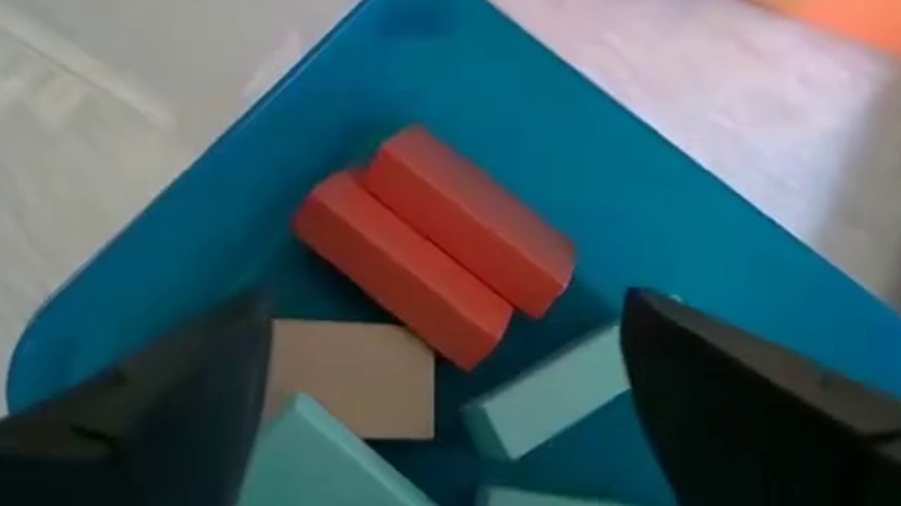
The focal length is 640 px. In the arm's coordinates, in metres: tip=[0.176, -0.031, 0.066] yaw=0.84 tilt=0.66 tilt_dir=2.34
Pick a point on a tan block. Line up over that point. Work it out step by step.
Tan block: at (352, 383)
Going straight down, the gripper lands at: (422, 344)
Error right in the image: about -0.017 m
Error up in the image: about -0.009 m
Image right, in the arm's axes = (cos(yaw), sin(yaw)) = (cos(0.84), sin(0.84)) = (0.667, 0.745)
Image up, in the arm's axes = (-sin(yaw), cos(yaw)) = (-0.745, 0.667)
Move = error right * image right + error up * image up = -0.017 * (0.667, 0.745) + (-0.009) * (-0.745, 0.667) = (-0.005, -0.019) m
Goal = tip + move = (0.176, -0.031) + (-0.005, -0.019) = (0.171, -0.050) m
Distance to move = sqrt((-0.005)^2 + (-0.019)^2) = 0.01965 m
Lined up before moving (within 0.02 m)? 0.01965 < 0.02, so yes
